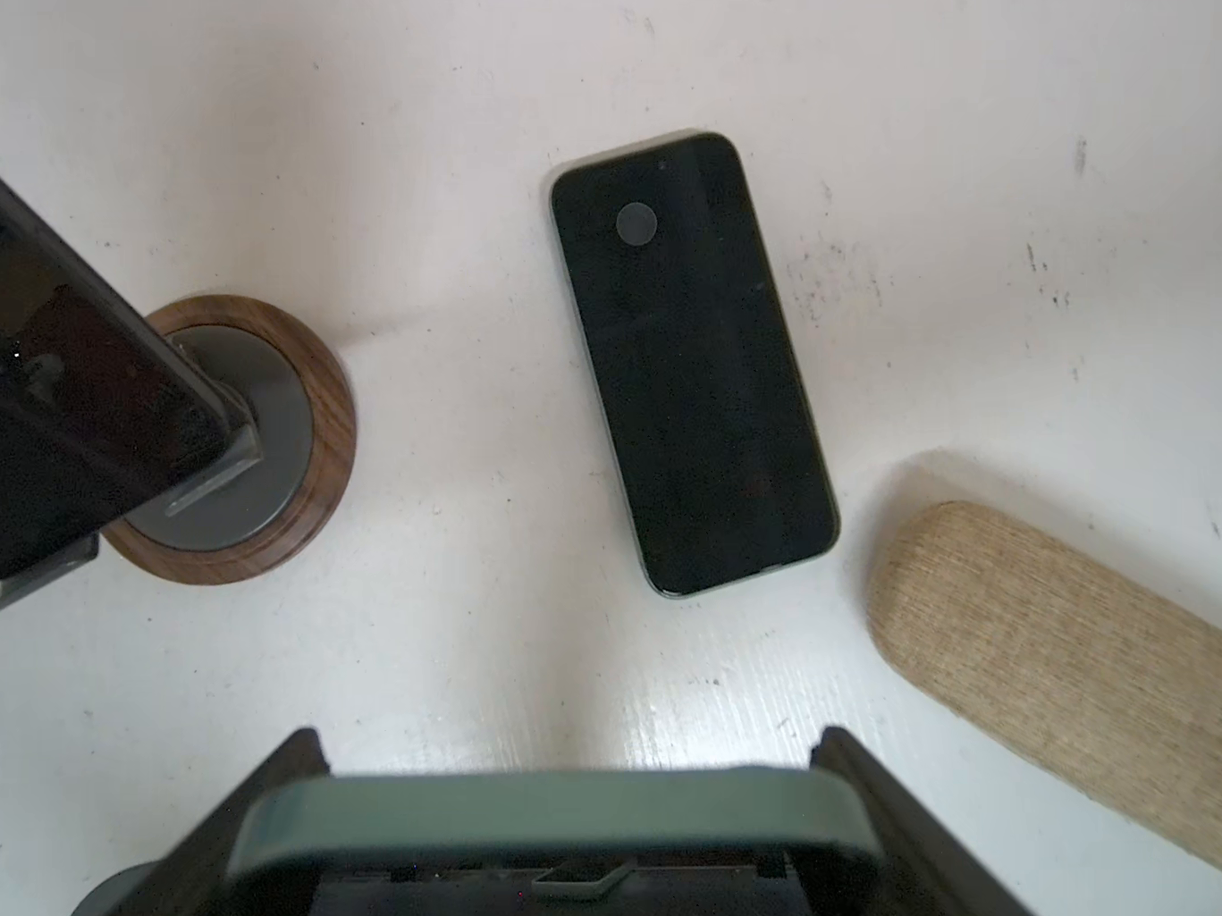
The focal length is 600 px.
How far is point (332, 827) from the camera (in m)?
0.058
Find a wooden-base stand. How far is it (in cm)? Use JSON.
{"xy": [242, 445], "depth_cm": 15.0}
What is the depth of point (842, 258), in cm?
22.3
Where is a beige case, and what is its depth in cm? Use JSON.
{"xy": [1125, 695], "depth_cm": 17.2}
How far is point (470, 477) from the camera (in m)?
0.212
